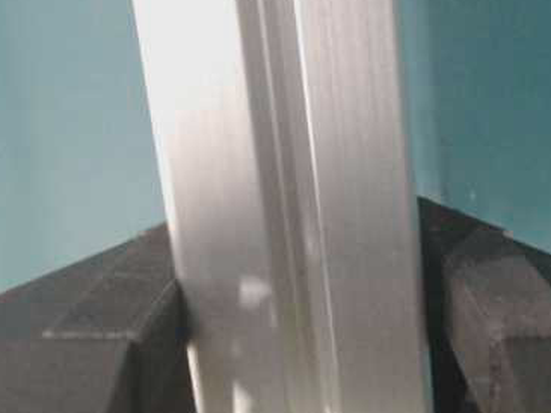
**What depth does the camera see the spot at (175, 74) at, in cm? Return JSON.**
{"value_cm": 10.7}

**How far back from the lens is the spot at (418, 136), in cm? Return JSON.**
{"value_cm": 27.4}

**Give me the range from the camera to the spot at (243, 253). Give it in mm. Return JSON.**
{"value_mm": 111}

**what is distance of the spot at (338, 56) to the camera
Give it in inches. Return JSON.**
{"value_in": 4.2}

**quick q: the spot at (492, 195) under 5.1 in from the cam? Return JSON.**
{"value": false}

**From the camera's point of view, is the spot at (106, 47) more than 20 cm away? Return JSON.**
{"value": true}

